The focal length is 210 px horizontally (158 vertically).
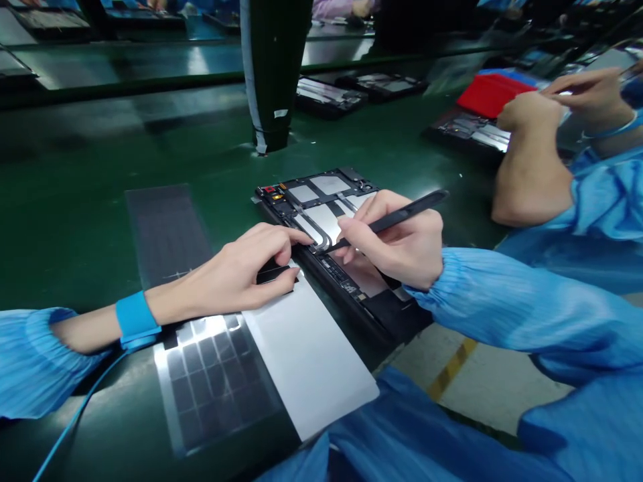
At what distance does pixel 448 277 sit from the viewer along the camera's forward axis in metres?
0.176

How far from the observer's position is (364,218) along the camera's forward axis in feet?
0.548

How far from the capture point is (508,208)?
0.327 meters

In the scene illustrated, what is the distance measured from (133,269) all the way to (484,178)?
21.72 inches

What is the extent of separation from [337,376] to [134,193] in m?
0.330

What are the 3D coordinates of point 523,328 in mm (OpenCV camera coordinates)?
(143, 84, 179)

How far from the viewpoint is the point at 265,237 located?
0.151 meters

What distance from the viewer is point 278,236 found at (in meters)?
0.154

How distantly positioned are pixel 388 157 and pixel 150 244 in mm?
404

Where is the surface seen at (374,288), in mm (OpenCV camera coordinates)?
(47, 58, 204)

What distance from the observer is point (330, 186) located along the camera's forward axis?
0.905ft

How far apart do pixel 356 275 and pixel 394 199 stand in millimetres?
97

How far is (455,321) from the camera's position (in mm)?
174

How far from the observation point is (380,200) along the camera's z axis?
0.521 feet

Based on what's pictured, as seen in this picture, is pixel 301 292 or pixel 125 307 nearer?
pixel 125 307

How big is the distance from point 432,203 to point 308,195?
5.83 inches

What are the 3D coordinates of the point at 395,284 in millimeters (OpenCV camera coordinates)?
(69, 55, 216)

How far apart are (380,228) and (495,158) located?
436mm

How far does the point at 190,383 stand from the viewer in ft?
0.464
